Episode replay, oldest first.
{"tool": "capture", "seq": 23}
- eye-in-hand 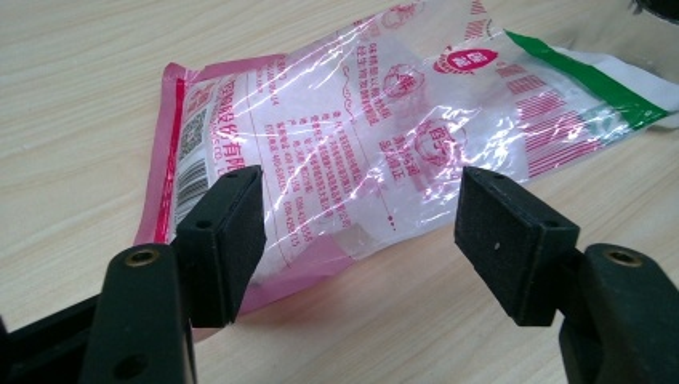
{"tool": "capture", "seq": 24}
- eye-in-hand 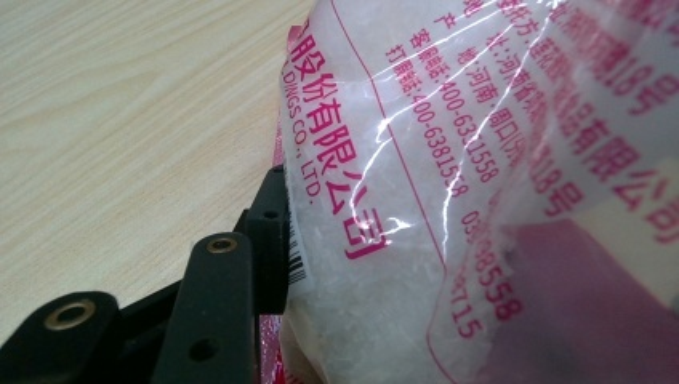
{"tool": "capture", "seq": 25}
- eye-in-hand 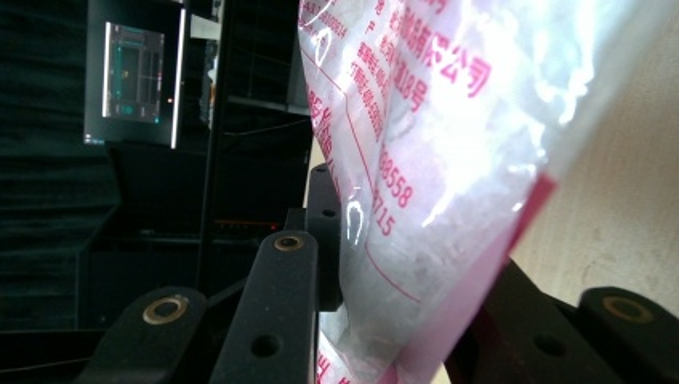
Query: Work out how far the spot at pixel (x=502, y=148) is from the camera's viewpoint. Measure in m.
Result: 0.050
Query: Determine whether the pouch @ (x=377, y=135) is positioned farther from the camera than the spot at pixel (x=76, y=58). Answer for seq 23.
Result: no
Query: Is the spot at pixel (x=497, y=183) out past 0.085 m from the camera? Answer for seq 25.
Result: no
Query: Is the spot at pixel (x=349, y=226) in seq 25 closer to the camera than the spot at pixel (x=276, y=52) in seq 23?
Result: yes
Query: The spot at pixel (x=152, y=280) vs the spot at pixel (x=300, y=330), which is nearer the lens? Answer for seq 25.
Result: spot at pixel (x=300, y=330)
